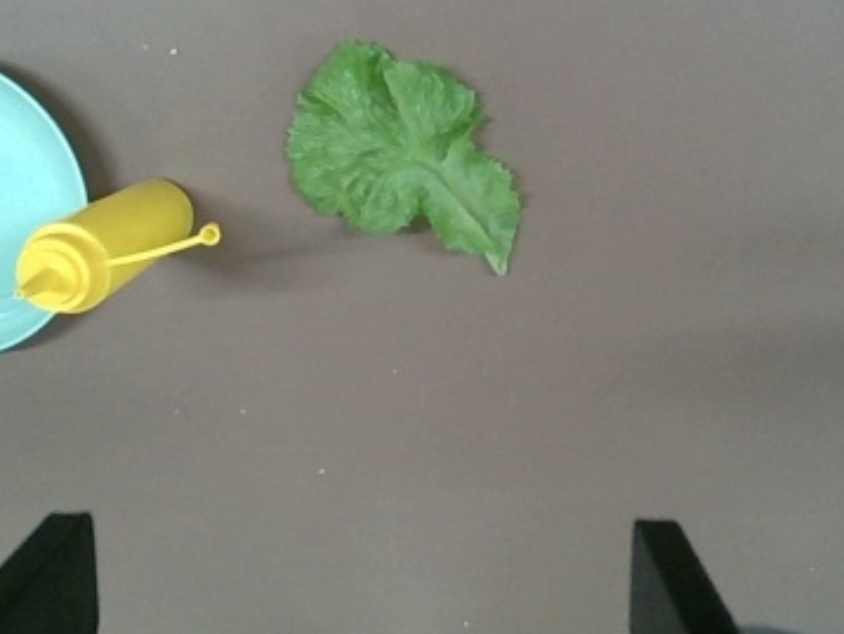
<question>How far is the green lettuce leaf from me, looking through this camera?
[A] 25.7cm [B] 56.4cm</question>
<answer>[B] 56.4cm</answer>
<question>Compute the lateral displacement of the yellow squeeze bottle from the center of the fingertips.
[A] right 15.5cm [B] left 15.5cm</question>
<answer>[B] left 15.5cm</answer>
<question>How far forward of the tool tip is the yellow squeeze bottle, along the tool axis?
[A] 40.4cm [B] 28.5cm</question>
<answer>[B] 28.5cm</answer>
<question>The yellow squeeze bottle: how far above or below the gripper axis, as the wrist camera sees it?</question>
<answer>Up 0.5cm.</answer>
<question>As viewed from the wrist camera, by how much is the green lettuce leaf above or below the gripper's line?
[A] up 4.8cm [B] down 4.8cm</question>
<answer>[A] up 4.8cm</answer>
